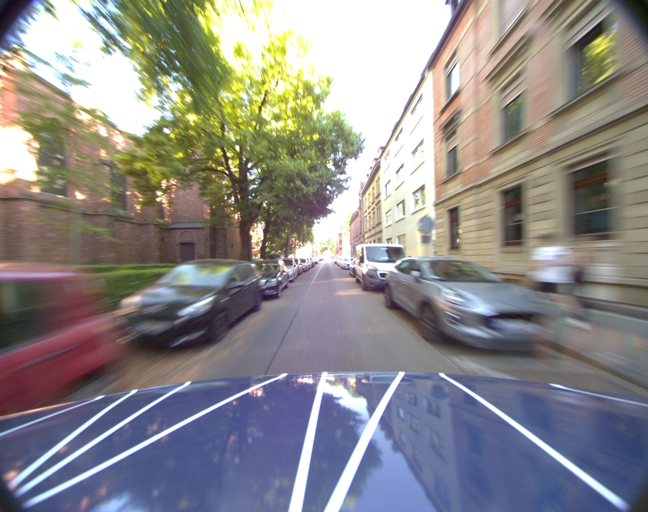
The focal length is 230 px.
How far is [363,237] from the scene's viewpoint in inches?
1477

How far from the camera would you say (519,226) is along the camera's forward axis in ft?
29.1

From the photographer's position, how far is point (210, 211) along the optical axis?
86.5 feet

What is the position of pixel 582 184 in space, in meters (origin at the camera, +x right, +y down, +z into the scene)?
(6.46, -1.85, 5.71)

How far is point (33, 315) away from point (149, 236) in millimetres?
25808

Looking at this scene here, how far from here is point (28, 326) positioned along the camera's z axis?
1678mm

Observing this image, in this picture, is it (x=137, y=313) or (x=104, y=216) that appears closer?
(x=137, y=313)

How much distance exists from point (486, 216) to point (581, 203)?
2781 mm

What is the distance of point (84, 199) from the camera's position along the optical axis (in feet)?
56.6

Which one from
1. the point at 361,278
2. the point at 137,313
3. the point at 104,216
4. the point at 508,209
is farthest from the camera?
the point at 104,216

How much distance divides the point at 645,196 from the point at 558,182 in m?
1.85

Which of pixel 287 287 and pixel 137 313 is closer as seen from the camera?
pixel 137 313

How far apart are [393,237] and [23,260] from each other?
24651 millimetres

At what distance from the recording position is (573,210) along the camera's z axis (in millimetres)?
5881

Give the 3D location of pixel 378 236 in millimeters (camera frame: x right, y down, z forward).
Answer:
(6271, -2593, 27060)

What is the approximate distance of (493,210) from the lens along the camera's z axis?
27.5 ft

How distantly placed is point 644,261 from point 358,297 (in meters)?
6.86

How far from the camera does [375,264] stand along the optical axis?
976 cm

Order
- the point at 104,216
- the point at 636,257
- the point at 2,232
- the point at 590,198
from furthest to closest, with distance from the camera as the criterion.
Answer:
the point at 104,216
the point at 2,232
the point at 590,198
the point at 636,257

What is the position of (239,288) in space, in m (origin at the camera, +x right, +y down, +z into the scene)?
(-2.06, 0.72, 5.45)

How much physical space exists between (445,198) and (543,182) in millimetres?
5038

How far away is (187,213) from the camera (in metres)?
27.4

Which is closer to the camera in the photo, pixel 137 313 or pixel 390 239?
pixel 137 313
